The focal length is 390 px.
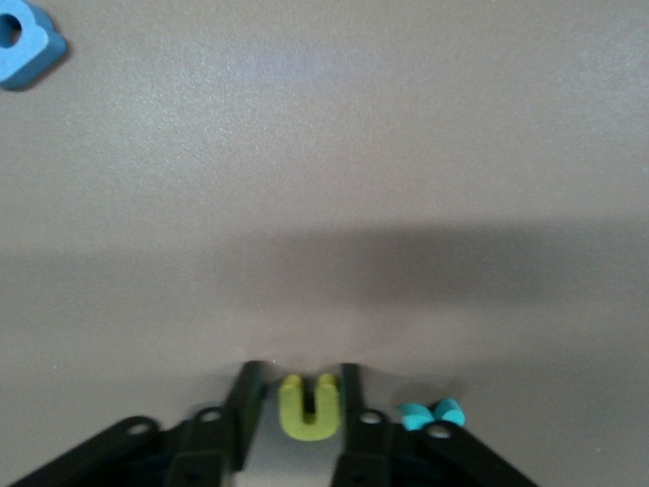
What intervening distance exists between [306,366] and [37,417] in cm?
11.9

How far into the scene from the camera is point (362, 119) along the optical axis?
0.464ft

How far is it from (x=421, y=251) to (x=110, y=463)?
0.378ft

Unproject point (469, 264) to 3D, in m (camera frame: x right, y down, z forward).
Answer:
(0.053, 0.007, 0.147)

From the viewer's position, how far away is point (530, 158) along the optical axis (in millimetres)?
140

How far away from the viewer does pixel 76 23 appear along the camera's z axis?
0.142 metres

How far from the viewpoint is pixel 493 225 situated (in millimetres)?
145

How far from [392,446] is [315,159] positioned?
9.7 centimetres

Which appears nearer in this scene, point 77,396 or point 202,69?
point 202,69

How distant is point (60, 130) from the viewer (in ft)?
0.485

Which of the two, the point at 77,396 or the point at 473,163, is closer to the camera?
the point at 473,163

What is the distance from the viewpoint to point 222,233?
15.1cm

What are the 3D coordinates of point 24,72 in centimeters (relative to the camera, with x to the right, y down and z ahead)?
(-10.9, -6.2, 14.0)

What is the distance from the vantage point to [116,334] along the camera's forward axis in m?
0.159

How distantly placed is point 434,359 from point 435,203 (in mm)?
61

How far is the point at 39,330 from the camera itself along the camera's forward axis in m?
0.161
